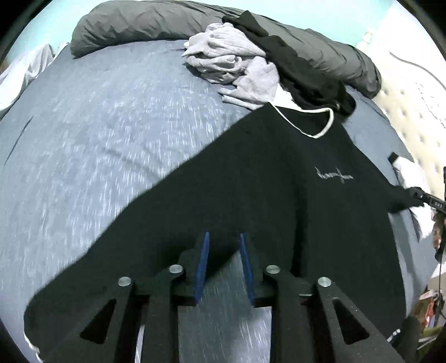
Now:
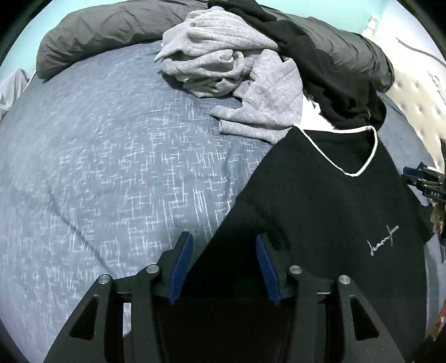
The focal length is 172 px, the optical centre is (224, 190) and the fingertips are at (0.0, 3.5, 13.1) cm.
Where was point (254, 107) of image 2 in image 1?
[244, 90]
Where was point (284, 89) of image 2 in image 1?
[264, 81]
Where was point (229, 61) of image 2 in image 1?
[232, 62]
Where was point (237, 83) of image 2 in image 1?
[236, 76]
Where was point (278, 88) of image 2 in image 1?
[260, 80]
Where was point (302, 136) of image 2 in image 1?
[273, 108]
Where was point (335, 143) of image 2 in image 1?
[299, 116]
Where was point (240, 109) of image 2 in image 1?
[235, 90]
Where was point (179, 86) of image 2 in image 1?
[198, 74]
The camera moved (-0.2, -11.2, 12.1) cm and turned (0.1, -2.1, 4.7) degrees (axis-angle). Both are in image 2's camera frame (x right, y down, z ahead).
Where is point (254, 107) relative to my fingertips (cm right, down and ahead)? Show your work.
Match in image 1: (244, 90)
Lens distortion: too large to triangulate
Depth by eye ≈ 19.8 cm
Right of the camera ≈ 3.7 cm
Down from the camera ≈ -10.5 cm
Offset = (right, down, depth) - fingertips = (3.7, -10.5, 19.8) - (0.0, 3.5, 13.1) = (3.7, -14.0, 6.7) cm
Between the fingers? no
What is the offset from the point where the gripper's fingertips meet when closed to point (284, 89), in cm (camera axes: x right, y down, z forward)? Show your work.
Match in image 1: (264, 81)
Lens distortion: large, but it mostly cancels out here
With the camera's turn undone = (264, 81) rotated by (-0.1, 2.1, -4.7) degrees = (261, 77)
Shift in x = 261 - 284 = -23 px
Pixels from centre = 261 - 224 = 37 px
Depth = (focal length · move right - pixels from centre · move ahead) / shift = (172 · (-0.2) - 37 · 12.1) / (-23) = (-34.4 - 447.7) / (-23) = -482.1 / (-23) = 21.0 cm
Right of the camera ≈ 8.8 cm
Down from the camera ≈ -14.8 cm
Offset = (right, down, depth) - fingertips = (8.8, -14.8, 21.0) - (0.0, 3.5, 13.1) = (8.8, -18.3, 7.9) cm
Between the fingers? no
